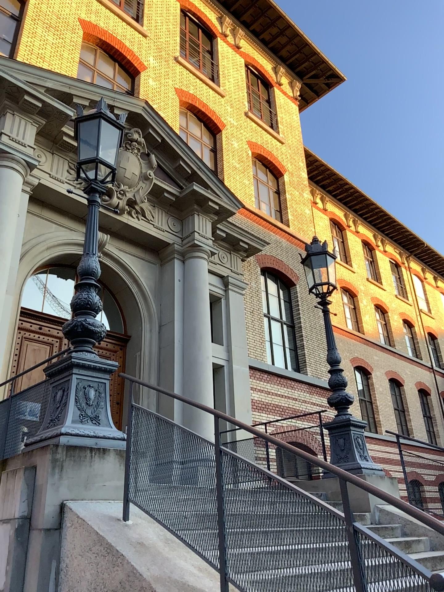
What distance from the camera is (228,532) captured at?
2656 millimetres

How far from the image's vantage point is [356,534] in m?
1.93

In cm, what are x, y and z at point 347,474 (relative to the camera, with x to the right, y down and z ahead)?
(52, 75, 201)

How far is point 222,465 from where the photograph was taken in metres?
2.82

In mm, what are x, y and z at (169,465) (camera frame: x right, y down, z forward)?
(-342, 1147, 3221)

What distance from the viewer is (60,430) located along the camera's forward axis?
3.81 m

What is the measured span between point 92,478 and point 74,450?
0.81 feet

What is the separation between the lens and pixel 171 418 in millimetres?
3338

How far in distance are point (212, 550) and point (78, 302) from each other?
268cm

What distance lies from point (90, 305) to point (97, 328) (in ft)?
0.81

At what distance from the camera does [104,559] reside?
2.94m

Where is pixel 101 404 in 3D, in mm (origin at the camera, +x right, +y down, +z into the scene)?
(-1003, 966, 4133)

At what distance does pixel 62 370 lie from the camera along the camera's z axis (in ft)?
14.5

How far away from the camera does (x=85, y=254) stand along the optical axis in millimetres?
4770

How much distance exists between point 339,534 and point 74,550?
1946mm

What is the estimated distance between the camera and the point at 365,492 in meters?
1.93
